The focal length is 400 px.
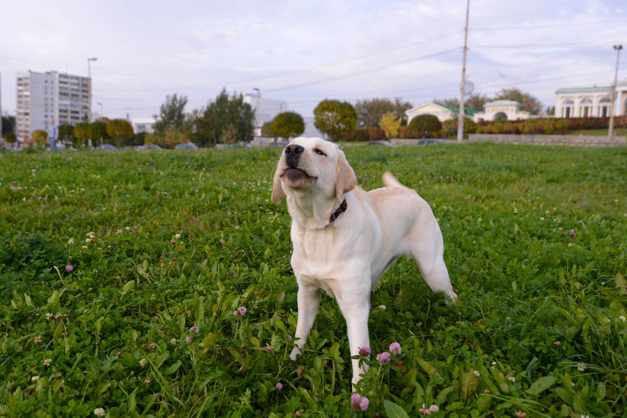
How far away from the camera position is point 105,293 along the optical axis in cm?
331

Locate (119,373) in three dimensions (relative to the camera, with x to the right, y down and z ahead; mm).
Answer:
(-1103, 939, 2306)

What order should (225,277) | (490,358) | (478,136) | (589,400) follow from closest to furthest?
(589,400), (490,358), (225,277), (478,136)

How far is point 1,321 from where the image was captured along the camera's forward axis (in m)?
2.78

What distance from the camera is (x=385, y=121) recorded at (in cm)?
5119

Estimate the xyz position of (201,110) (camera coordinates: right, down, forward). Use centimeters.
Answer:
(-1477, -1296, 5328)

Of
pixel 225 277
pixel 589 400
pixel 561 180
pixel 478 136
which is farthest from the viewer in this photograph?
pixel 478 136

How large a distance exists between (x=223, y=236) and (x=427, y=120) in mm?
43672

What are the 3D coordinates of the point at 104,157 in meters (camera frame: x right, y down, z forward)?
(-5.03, -1.23, 9.77)

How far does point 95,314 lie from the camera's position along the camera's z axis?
2964 millimetres

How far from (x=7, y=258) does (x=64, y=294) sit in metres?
0.80

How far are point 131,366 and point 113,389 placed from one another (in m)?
0.21

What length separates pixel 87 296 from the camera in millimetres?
3239

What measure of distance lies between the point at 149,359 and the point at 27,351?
84 centimetres

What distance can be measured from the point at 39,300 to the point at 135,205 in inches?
106

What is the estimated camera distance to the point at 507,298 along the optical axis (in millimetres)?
3388

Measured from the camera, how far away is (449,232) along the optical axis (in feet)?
17.1

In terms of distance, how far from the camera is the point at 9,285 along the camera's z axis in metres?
3.22

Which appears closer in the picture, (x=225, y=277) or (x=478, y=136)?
(x=225, y=277)

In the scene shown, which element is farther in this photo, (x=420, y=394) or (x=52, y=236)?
(x=52, y=236)

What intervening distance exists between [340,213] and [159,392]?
1488mm

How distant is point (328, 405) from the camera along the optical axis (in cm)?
211

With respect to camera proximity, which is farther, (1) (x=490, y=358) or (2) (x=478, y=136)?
(2) (x=478, y=136)
